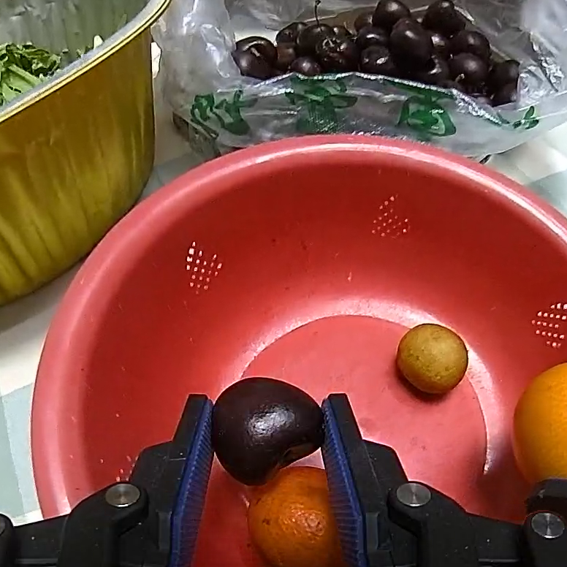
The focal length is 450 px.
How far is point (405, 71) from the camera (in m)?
0.255
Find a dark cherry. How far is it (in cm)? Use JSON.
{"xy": [267, 438], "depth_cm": 10.7}
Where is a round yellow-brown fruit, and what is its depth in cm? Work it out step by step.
Pixel: (432, 358)
Edges: (405, 385), (456, 334)
Size in the image = √((456 - 405)² + (385 - 334)²) = 72 px
Real size ≈ 2.6 cm
Distance from the camera = focal length × real size / size in the image = 450 × 2.6 / 72 = 16.2 cm
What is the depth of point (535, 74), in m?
0.204
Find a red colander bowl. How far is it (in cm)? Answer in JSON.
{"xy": [149, 294], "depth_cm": 14.6}
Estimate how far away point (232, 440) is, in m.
0.108
